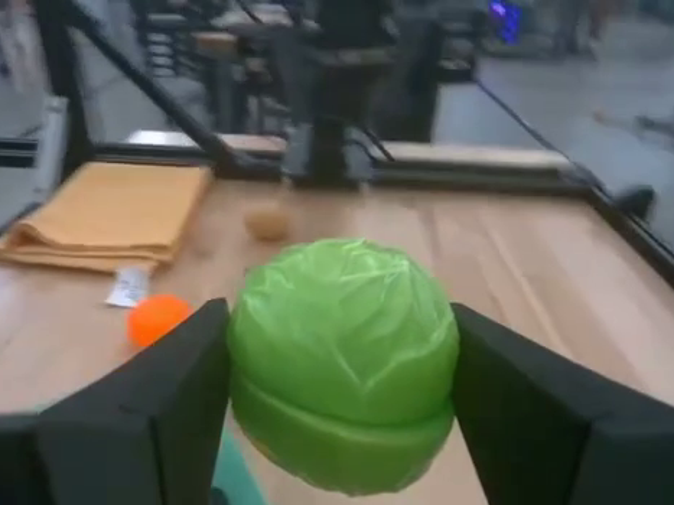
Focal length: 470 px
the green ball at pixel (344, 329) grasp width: 4.3 cm.
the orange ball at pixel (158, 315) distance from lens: 37.2 cm.
